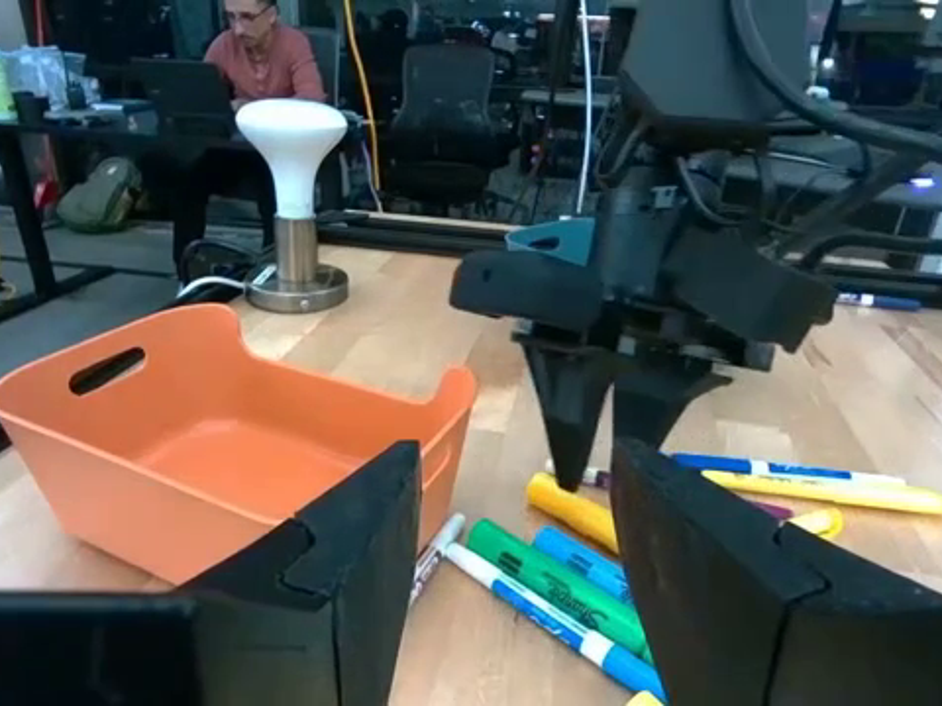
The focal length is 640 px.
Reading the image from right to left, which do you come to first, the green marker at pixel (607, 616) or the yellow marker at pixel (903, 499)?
the yellow marker

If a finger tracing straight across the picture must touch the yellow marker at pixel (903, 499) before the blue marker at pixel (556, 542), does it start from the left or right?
right

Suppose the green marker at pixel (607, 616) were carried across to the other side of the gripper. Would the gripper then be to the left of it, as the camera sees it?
no

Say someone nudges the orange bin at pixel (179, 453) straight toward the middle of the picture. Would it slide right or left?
right

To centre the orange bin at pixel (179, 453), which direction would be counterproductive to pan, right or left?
right

